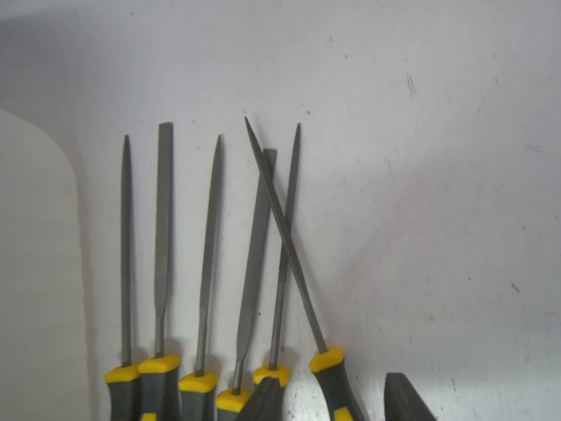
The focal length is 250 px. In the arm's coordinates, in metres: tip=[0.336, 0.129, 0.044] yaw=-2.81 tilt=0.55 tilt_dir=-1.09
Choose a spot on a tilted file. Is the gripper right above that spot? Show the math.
Tilted file: pixel (344, 395)
Where the gripper would land: (328, 355)
Error right in the image ≈ 0.007 m
Error up in the image ≈ -0.016 m
Image right, in the arm's axes = (cos(yaw), sin(yaw)) = (cos(-2.81), sin(-2.81)) = (-0.946, -0.326)
Image up, in the arm's axes = (-sin(yaw), cos(yaw)) = (0.326, -0.946)
Move = error right · image right + error up · image up = 0.007 · (-0.946, -0.326) + (-0.016) · (0.326, -0.946) = (-0.012, 0.013) m
New position = tip + move = (0.336, 0.129) + (-0.012, 0.013) = (0.324, 0.142) m
Length of the move = √((-0.012)² + 0.013²) = 0.018 m
Lined up (within 0.02 m)? 0.018 < 0.02, so yes
